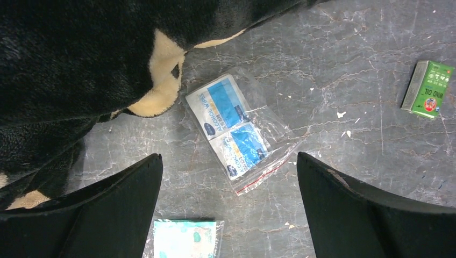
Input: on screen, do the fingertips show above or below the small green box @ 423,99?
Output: The fingertips appear below the small green box @ 423,99 in the photo.
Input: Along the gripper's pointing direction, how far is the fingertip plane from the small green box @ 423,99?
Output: 4.1 in.
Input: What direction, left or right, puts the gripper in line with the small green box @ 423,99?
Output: I'm going with right.
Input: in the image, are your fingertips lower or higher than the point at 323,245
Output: In the image, the fingertips appear higher than the point at 323,245.
